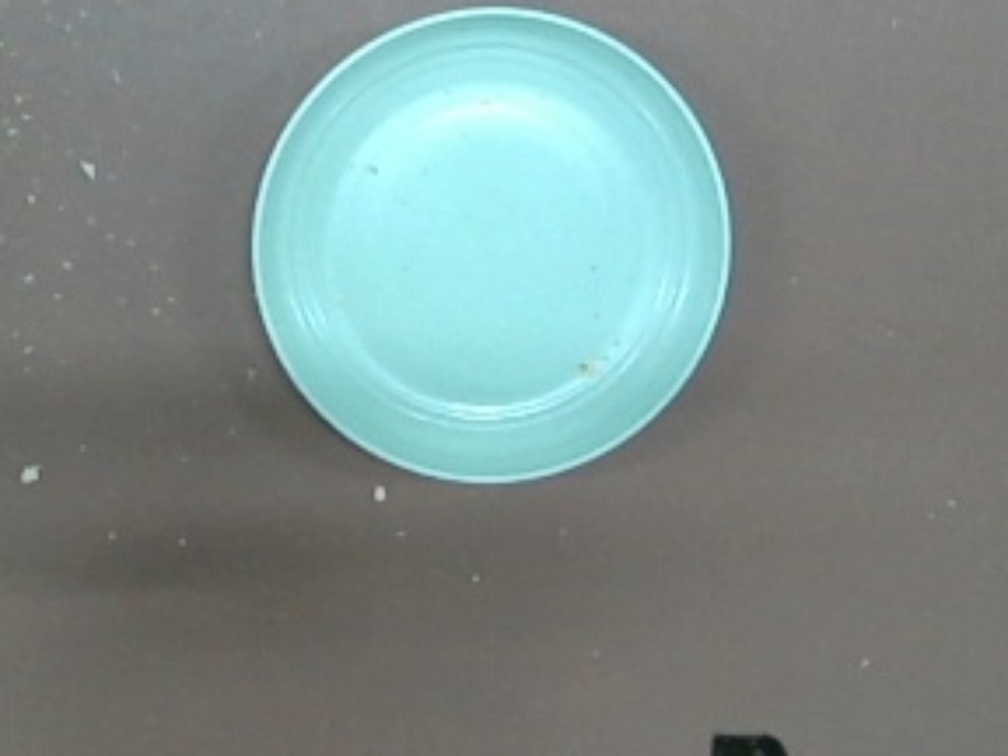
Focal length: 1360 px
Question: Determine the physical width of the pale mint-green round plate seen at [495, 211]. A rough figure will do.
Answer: 20 centimetres

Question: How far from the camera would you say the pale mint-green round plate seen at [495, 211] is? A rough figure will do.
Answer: 58 centimetres

